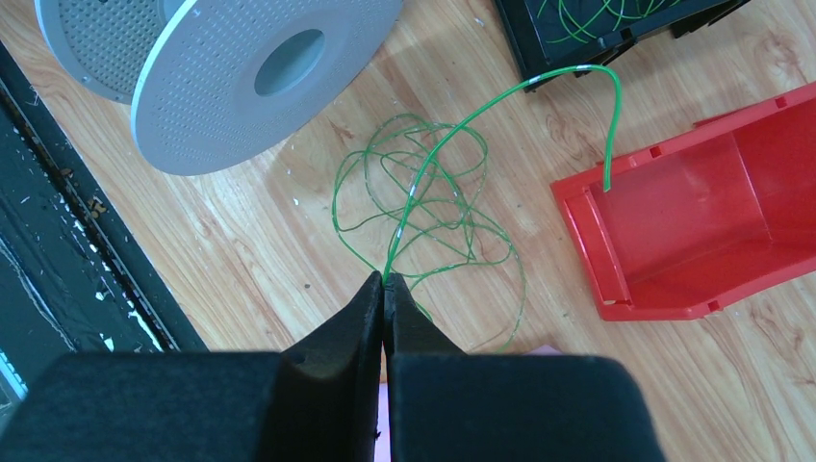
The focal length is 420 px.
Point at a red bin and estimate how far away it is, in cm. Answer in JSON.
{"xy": [695, 235], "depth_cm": 35.5}
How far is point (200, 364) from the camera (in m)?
0.033
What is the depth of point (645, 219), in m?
0.354
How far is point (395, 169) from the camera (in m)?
0.356
